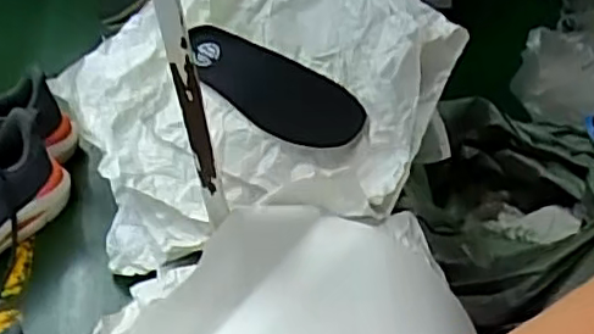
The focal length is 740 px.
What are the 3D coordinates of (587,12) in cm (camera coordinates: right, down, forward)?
(93.9, -49.8, 240.7)

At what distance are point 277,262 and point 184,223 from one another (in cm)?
14.4

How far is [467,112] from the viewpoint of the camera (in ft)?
4.47

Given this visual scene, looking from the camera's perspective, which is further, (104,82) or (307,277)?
(104,82)

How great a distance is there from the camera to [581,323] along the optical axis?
0.32m

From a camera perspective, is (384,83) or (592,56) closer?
(384,83)

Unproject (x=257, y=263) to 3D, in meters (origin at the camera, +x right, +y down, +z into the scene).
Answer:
(-0.040, 0.099, 0.746)

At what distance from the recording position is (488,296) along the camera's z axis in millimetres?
1010

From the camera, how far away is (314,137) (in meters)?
0.85

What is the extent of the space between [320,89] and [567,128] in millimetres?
650

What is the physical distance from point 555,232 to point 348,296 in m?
0.66

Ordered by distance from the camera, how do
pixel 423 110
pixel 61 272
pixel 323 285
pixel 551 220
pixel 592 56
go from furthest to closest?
1. pixel 592 56
2. pixel 551 220
3. pixel 61 272
4. pixel 423 110
5. pixel 323 285

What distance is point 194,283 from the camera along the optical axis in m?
0.73

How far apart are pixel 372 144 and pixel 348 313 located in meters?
0.20

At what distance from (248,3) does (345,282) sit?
389 mm

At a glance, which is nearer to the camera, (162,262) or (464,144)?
(162,262)

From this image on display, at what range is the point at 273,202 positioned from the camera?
815 millimetres

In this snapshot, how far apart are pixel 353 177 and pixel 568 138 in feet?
2.22

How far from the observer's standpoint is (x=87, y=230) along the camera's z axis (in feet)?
3.27

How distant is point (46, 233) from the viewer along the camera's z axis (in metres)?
0.98

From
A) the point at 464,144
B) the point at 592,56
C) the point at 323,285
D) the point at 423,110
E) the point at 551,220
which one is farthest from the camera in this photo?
the point at 592,56

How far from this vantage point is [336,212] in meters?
0.81

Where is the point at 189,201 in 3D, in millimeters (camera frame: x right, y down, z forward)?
(-124, 40, 851)
